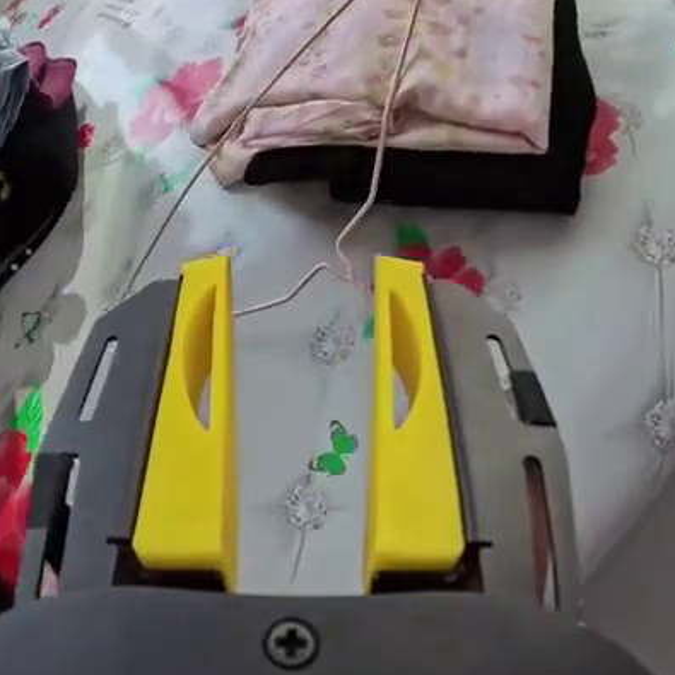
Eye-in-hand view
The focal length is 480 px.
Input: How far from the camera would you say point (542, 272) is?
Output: 35.9 cm
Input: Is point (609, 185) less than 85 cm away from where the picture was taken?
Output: yes
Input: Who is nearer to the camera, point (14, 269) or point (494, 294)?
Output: point (494, 294)
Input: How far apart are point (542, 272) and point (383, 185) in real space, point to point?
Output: 14.8 cm
